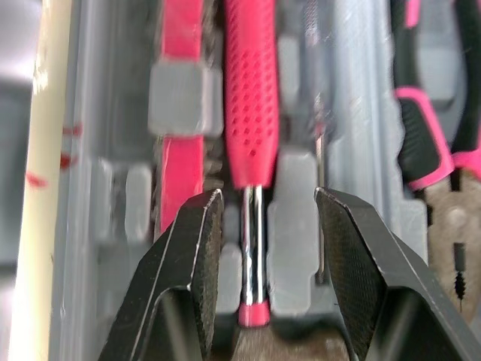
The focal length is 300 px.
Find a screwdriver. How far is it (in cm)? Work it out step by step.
Position in the image: (251, 63)
Endpoints: (230, 163), (274, 163)
Size in pixels = 274 − 230 = 44 px
Physical size ≈ 1.8 cm
Depth = focal length × physical size / size in pixels = 300 × 1.8 / 44 = 12.3 cm
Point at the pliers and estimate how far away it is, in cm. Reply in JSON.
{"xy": [446, 173], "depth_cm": 12.0}
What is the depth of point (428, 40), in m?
0.133
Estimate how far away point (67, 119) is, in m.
0.113
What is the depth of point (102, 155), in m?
0.117
